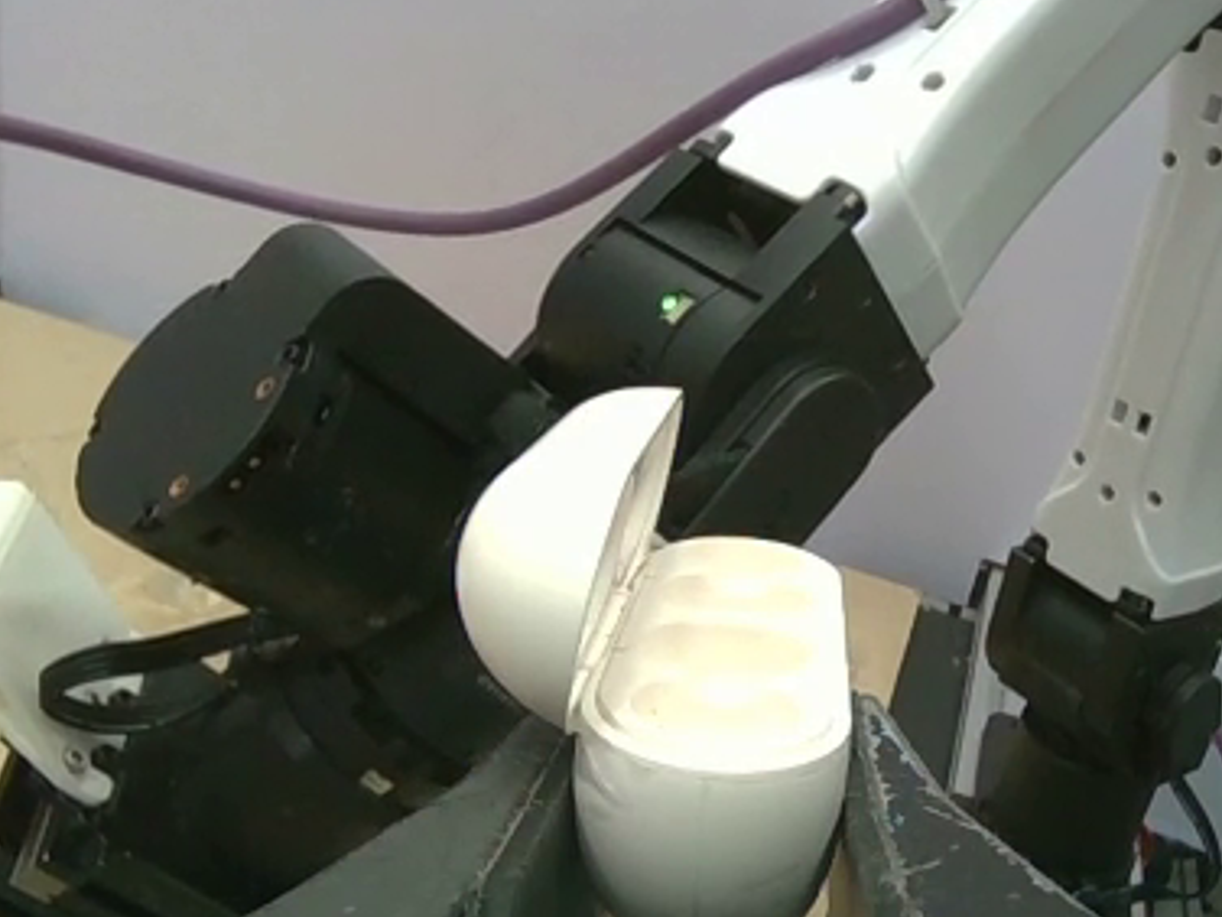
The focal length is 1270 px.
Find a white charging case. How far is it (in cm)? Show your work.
Location: (690, 661)
Edges: (565, 420), (802, 916)
Apparent span = sqrt((802 - 565)^2 + (916 - 420)^2) = 550 px
Physical span ≈ 5.2 cm
Depth = focal length * physical span / apparent span = 1270 * 5.2 / 550 = 12.0 cm
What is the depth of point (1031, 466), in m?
0.79
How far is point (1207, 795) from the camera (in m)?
0.63
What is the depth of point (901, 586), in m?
0.78
